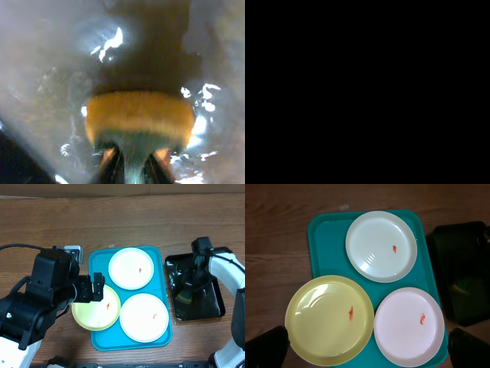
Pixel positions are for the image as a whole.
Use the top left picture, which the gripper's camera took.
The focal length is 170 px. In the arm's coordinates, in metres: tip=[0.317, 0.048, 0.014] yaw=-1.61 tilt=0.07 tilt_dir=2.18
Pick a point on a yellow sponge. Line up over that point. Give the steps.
Yellow sponge: pixel (140, 118)
Going straight down, the gripper lands at: (133, 156)
Error right in the picture ~ 0.003 m
Error up in the picture ~ 0.024 m
Picture right, in the arm's axes = (cos(yaw), sin(yaw)) = (cos(-1.61), sin(-1.61)) = (-0.039, -0.999)
Picture up, in the arm's axes = (-sin(yaw), cos(yaw)) = (0.999, -0.039)
Move = error right * picture right + error up * picture up = 0.003 * (-0.039, -0.999) + 0.024 * (0.999, -0.039) = (0.024, -0.004) m
Target = tip + move = (0.317, 0.048) + (0.024, -0.004) = (0.341, 0.044) m
Distance to move = sqrt(0.024**2 + (-0.004)**2) = 0.024 m
Lined up to begin with (within 0.02 m)? 0.024 >= 0.02, so no
